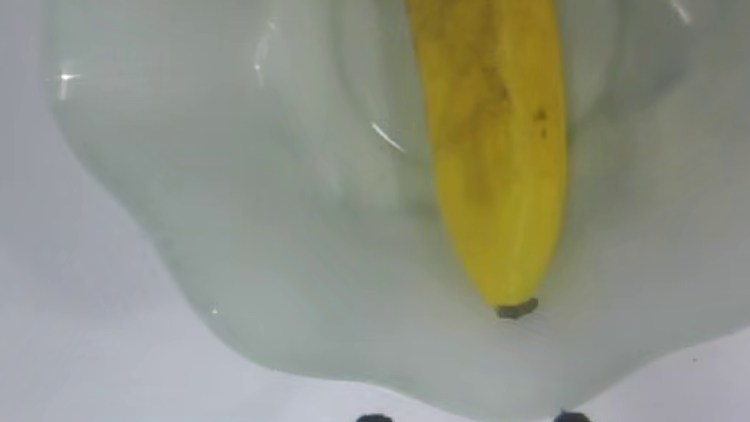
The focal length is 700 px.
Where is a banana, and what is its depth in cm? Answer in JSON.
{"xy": [487, 132], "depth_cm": 18.6}
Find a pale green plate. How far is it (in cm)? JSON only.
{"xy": [687, 246], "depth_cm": 22.8}
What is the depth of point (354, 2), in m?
0.220
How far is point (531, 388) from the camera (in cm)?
23.6
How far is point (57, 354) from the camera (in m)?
0.238
